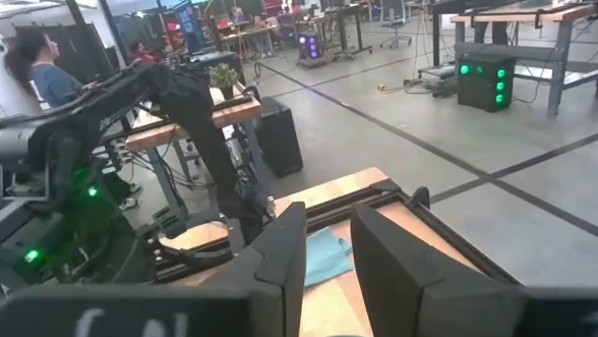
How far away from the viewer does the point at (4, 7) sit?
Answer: Approximately 3.66 meters.
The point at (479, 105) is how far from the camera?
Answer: Roughly 3.43 meters from the viewpoint.
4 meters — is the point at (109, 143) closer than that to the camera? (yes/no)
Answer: Yes
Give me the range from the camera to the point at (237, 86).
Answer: Maybe 2.35 meters.
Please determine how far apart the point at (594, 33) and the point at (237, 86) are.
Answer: 3.69 meters or so.
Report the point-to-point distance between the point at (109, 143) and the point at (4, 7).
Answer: Around 3.25 meters.
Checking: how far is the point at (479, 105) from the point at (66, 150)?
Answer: Roughly 3.81 meters in a straight line.
